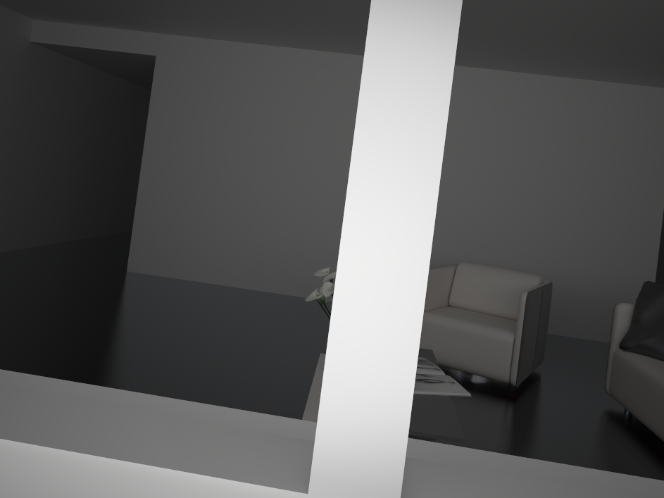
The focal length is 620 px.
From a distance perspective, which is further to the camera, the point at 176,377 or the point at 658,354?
the point at 658,354

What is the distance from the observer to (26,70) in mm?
6429

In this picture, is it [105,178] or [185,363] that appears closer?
[185,363]

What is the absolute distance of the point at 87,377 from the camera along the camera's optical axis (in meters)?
3.43

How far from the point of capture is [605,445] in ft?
11.3

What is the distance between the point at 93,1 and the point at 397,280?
18.3 feet

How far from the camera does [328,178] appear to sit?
20.4 feet

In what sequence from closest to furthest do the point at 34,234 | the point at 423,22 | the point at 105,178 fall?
the point at 423,22 → the point at 34,234 → the point at 105,178

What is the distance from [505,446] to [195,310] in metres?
2.85

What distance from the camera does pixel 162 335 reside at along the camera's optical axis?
4.38m

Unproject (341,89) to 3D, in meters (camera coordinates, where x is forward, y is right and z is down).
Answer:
(6.13, 0.09, -1.60)

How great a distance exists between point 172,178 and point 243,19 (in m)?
1.94

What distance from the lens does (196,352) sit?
13.5 ft

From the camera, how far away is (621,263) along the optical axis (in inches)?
238

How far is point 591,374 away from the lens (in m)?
4.86

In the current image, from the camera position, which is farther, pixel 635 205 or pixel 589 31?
pixel 635 205

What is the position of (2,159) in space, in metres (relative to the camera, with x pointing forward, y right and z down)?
(6.34, -3.40, -0.92)

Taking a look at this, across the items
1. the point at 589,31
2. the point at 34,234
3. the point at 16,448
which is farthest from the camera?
the point at 34,234

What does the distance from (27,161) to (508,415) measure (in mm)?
5668

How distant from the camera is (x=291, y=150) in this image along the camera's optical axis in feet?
20.5

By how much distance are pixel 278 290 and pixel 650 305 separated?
3504 mm

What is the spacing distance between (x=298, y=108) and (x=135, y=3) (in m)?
1.85

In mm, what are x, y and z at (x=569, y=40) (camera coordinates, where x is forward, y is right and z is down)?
(4574, 1822, -1584)
